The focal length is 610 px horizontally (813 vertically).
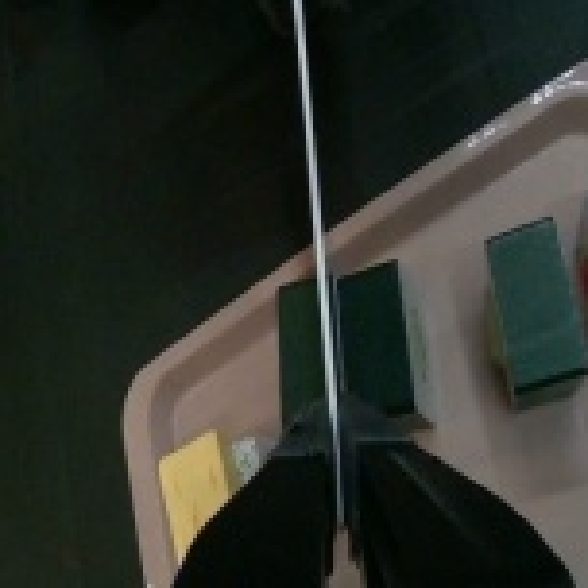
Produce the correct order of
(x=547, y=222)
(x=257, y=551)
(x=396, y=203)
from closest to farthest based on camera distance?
(x=257, y=551), (x=547, y=222), (x=396, y=203)

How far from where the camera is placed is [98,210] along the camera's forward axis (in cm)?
28.9

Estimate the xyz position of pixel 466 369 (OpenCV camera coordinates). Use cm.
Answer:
(6.2, 2.0, 21.5)

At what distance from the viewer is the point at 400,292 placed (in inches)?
7.51

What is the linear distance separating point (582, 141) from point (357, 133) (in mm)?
84

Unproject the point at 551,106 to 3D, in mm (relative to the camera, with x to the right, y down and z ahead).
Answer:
(90, -49, 214)

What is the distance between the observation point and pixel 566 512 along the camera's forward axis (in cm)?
19.5

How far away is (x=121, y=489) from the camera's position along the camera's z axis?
10.09 inches

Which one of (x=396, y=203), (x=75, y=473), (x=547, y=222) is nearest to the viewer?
(x=547, y=222)

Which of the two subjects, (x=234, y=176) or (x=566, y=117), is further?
(x=234, y=176)

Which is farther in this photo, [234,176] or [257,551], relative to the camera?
[234,176]

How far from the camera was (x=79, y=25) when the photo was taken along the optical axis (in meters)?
0.316

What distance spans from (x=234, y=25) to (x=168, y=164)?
5.6 centimetres

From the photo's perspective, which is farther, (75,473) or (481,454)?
(75,473)

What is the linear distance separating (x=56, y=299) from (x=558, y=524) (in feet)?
0.745

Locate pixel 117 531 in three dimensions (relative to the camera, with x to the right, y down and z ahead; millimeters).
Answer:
(-75, 76, 253)

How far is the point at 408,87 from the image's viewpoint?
0.807 feet

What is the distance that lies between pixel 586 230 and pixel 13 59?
28.7cm

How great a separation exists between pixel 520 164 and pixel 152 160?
15.9 cm

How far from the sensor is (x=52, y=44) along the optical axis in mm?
320

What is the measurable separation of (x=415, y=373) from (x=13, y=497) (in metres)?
0.195

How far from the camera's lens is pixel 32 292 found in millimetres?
294

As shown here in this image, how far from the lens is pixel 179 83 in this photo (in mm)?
286
